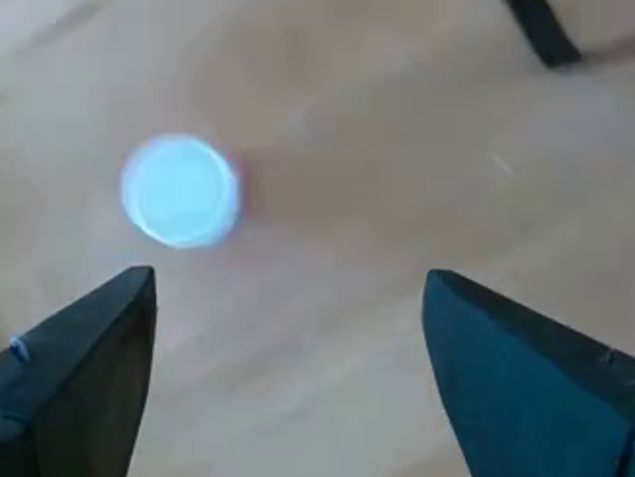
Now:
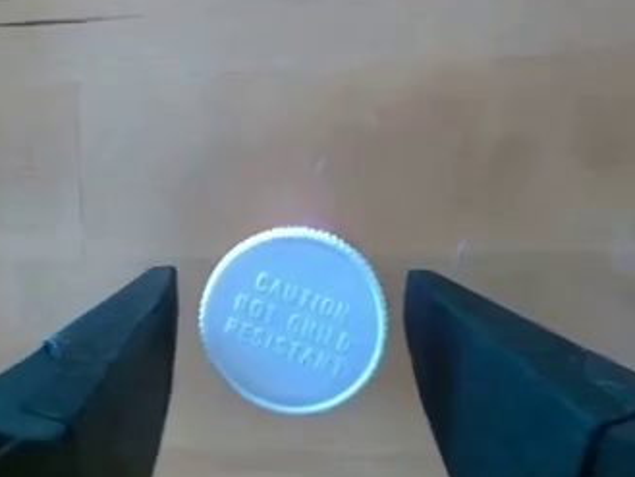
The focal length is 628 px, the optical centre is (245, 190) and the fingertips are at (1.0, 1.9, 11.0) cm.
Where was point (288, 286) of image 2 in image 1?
[172, 181]
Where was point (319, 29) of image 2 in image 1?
[143, 29]
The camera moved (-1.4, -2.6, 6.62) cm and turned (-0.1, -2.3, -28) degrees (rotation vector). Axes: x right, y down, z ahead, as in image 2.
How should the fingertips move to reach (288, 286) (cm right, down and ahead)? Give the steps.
Match in image 1: (172, 181)
Lens distortion: small
Corrected for the turn = (172, 181) rotated by (0.1, 2.3, 28) degrees = (209, 153)
Shift in y = 153 − 286 = -133 px
Pixels from centre = 153 − 190 = -37 px
Depth = (focal length × move down − pixels from centre × move ahead) ÷ shift = (628 × (-2.6) − (-37) × 6.62) ÷ (-133) = (-1632.8 − (-244.94)) ÷ (-133) = -1387.86 ÷ (-133) = 10.4 cm
Right of the camera = (x − centre x) × depth ÷ focal length = (288 − 245) × 10.4 ÷ 628 = 0.7 cm
Down from the camera = (y − centre y) × depth ÷ focal length = (286 − 190) × 10.4 ÷ 628 = 1.6 cm
From the fingertips = (right, down, depth) − fingertips = (0.7, 1.6, 10.4) − (1.0, 1.9, 11.0) = (-0.3, -0.3, -0.6) cm
Between the fingers? yes
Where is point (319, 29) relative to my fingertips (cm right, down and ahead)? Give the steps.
Match in image 1: (143, 29)
Lens distortion: small
Corrected for the turn = (143, 29) rotated by (0.1, 2.3, 28) degrees = (255, 5)
Shift in x = 255 − 319 = -64 px
Pixels from centre = 255 − 245 = 10 px
Depth = (focal length × move right − pixels from centre × move ahead) ÷ shift = (628 × (-1.4) − 10 × 6.62) ÷ (-64) = (-879.2 − 66.2) ÷ (-64) = -945.4 ÷ (-64) = 14.8 cm
Right of the camera = (x − centre x) × depth ÷ focal length = (319 − 245) × 14.8 ÷ 628 = 1.7 cm
Down from the camera = (y − centre y) × depth ÷ focal length = (29 − 190) × 14.8 ÷ 628 = -3.8 cm
From the fingertips = (right, down, depth) − fingertips = (1.7, -3.8, 14.8) − (1.0, 1.9, 11.0) = (0.7, -5.7, 3.8) cm
Between the fingers? no
